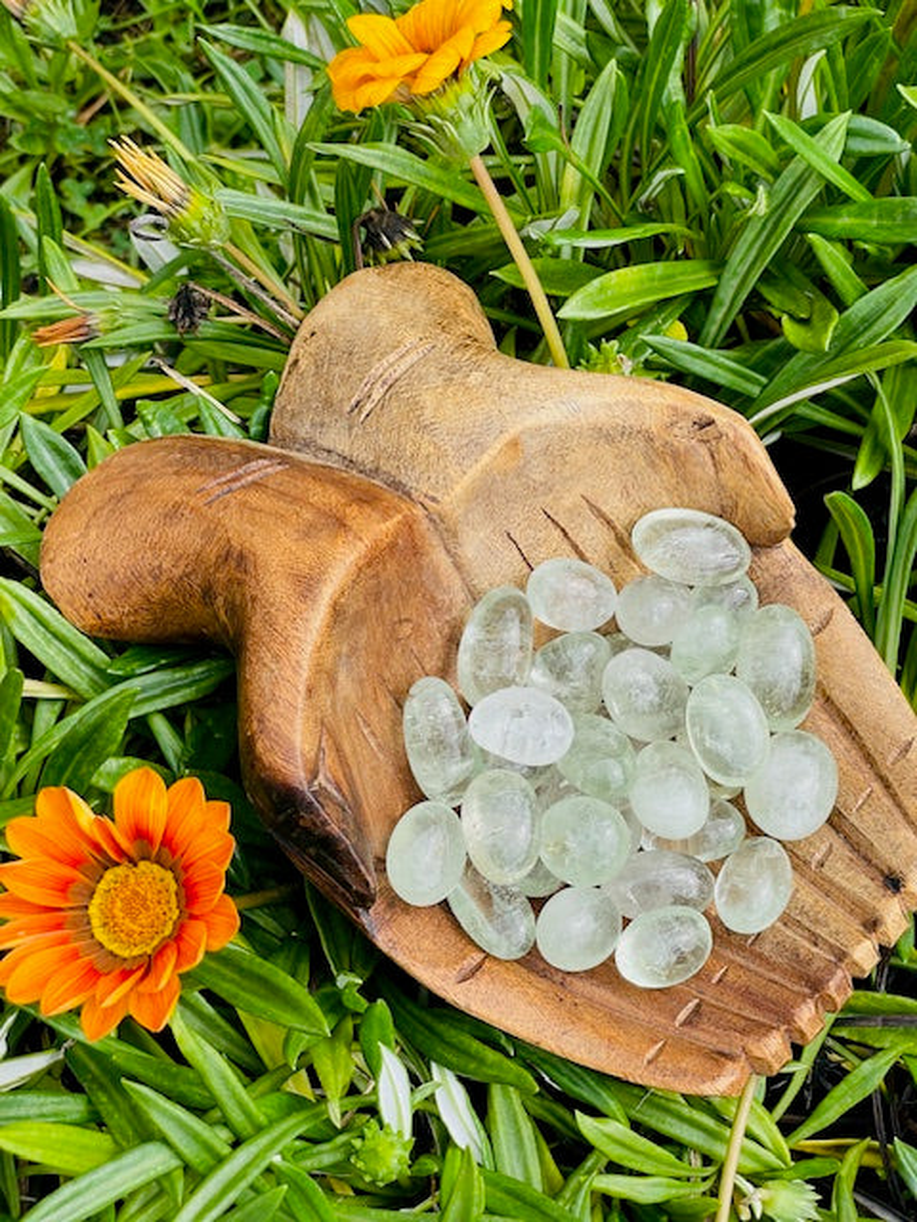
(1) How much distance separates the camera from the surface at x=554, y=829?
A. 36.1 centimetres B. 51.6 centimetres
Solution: B
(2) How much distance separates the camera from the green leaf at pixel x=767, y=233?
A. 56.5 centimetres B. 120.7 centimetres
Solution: A
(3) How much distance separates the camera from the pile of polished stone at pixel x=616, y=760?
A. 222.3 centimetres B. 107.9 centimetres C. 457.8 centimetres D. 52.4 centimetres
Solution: D
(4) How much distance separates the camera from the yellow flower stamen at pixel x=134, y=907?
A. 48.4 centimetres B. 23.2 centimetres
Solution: A
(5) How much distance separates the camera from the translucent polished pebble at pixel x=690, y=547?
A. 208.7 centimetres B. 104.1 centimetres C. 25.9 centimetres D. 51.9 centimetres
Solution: D
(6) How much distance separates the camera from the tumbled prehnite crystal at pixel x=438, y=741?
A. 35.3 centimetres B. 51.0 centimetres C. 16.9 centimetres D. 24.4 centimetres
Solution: B
